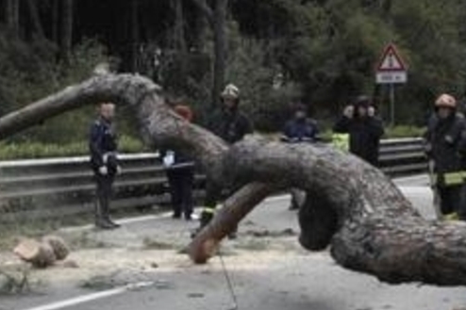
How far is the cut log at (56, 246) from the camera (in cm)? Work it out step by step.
Edge pixels: (48, 235), (64, 259)
Physical span ≈ 28.1 cm
Span in the image = √((64 − 48)² + (259 − 235)²) = 29 px
Focal length ≈ 1260 px
Depth = focal length × physical span / span in the image = 1260 × 28.1 / 29 = 1220.9 cm
